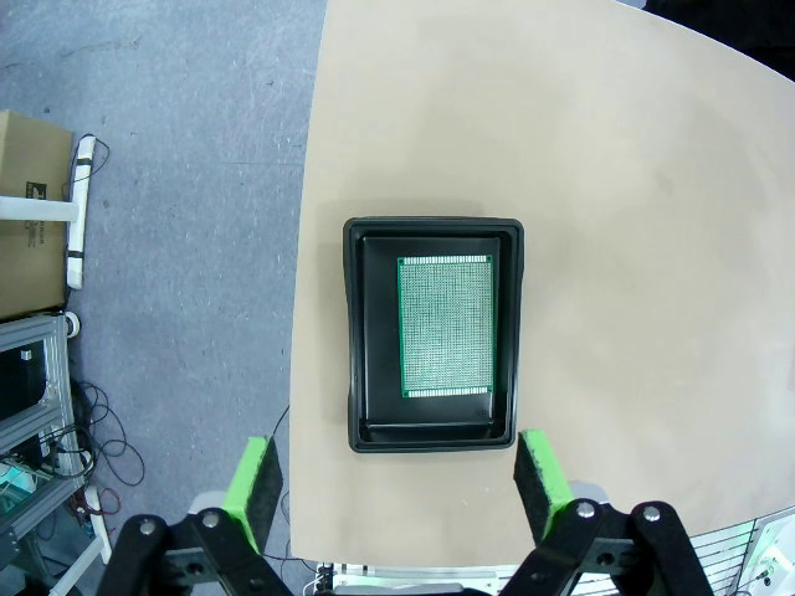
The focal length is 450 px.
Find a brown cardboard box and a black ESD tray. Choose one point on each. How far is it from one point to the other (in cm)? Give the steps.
Brown cardboard box: at (34, 148), depth ~ 94.0 cm
Black ESD tray: at (388, 421), depth ~ 38.1 cm
Difference in the image plane ~ 119.0 cm
Depth difference = 94.0 - 38.1 = 55.9 cm
Distance = sqrt(difference in the image plane**2 + depth difference**2) = sqrt(119.0**2 + 55.9**2) = 131.5 cm
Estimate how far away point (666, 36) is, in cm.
34.3
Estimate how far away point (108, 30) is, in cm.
108.5
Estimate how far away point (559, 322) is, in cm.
37.9
